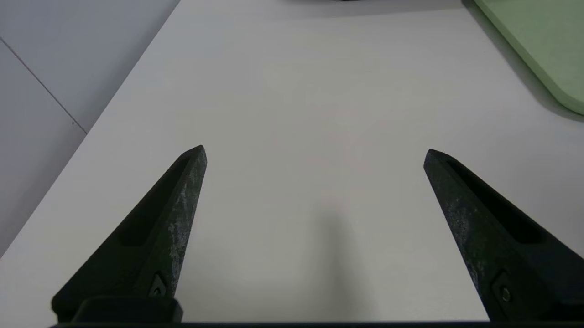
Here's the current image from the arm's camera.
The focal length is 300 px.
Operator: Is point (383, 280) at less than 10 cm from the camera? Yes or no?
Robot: no
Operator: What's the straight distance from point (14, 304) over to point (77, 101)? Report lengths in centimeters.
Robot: 19.4
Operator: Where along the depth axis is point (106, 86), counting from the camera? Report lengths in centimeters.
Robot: 33.5
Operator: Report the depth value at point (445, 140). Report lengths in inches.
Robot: 9.2
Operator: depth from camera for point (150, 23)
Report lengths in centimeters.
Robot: 42.3
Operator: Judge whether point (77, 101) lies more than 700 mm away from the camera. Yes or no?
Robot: no
